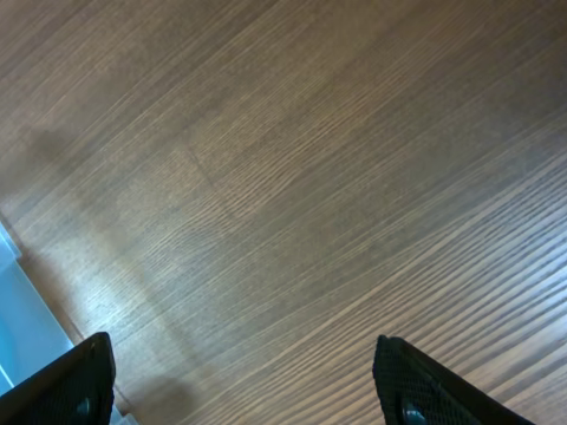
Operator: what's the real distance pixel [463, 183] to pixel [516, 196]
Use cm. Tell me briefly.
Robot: The 3D distance between pixel [463, 183] and pixel [516, 196] comes to 4.3cm.
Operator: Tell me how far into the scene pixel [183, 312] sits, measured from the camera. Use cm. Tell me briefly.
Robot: The estimated depth of pixel [183, 312] from the camera is 37.1cm.
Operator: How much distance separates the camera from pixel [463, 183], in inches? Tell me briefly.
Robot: From the viewpoint of this photo, pixel [463, 183] is 13.4in away.
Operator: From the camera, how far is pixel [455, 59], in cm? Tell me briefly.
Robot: From the lens, pixel [455, 59] is about 33.6cm away.
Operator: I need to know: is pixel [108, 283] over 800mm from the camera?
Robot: nope
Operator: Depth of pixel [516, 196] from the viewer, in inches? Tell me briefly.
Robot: Along the camera's viewing axis, pixel [516, 196] is 13.2in out.
